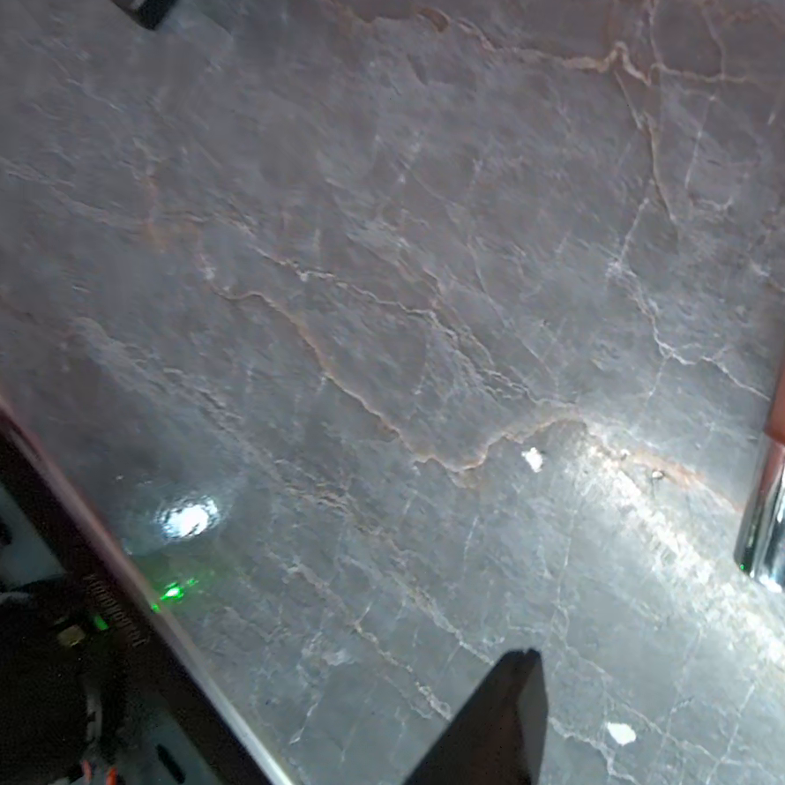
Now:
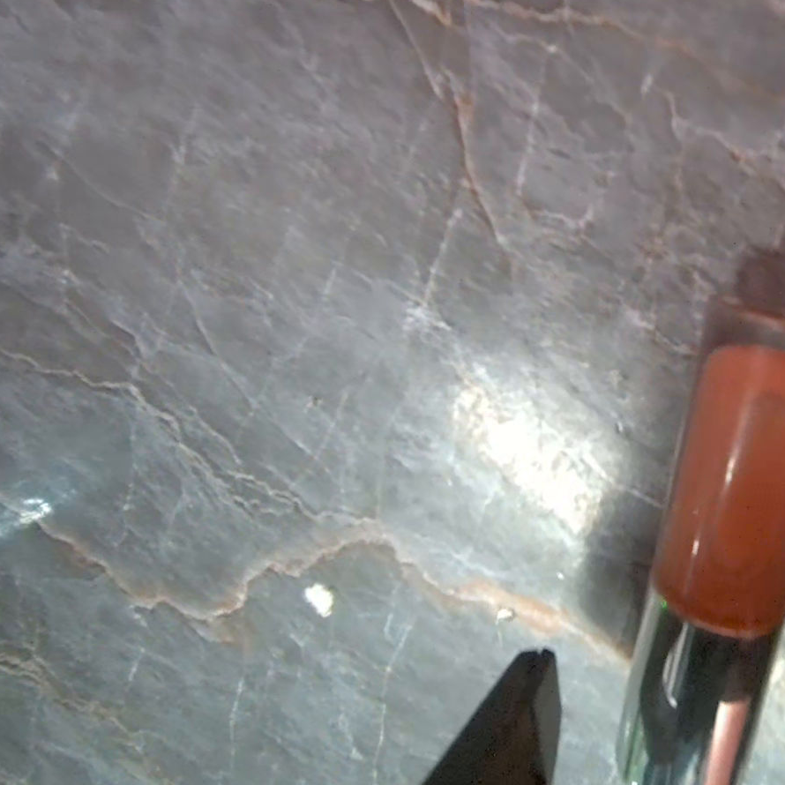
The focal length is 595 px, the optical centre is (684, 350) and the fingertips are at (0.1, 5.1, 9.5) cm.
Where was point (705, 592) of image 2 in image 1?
out of view
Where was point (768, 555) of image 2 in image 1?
out of view
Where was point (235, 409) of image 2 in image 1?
[493, 328]
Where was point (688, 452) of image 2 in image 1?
out of view
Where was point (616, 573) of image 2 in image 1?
[735, 447]
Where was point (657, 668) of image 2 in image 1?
[764, 487]
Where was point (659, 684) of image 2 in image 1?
[763, 504]
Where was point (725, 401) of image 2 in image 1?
out of view
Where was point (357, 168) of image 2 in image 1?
[585, 173]
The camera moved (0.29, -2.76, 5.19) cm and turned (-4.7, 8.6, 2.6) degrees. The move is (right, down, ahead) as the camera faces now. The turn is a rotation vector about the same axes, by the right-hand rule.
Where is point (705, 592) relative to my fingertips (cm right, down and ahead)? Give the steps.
Same point in image 1: out of view, so can't triangulate
Depth by eye ≈ 8.7 cm
Right of the camera ≈ 0.3 cm
Down from the camera ≈ 3.3 cm
Offset = (right, down, depth) - fingertips = (0.3, 3.3, 8.7) - (0.1, 5.1, 9.5) = (0.2, -1.8, -0.8) cm
Between the fingers? no
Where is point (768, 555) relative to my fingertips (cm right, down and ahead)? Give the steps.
Same point in image 1: out of view, so can't triangulate
Depth by eye ≈ 8.7 cm
Right of the camera ≈ 1.2 cm
Down from the camera ≈ 2.8 cm
Offset = (right, down, depth) - fingertips = (1.2, 2.8, 8.7) - (0.1, 5.1, 9.5) = (1.1, -2.3, -0.8) cm
Between the fingers? no
